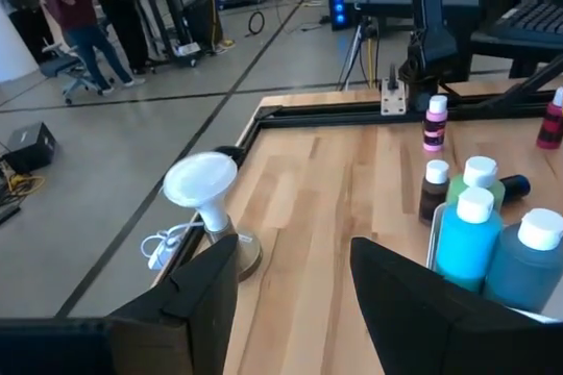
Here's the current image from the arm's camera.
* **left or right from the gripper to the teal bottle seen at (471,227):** Right
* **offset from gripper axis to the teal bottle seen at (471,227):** Right by 18 cm, then down by 8 cm
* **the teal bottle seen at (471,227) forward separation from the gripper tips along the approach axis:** 18 cm
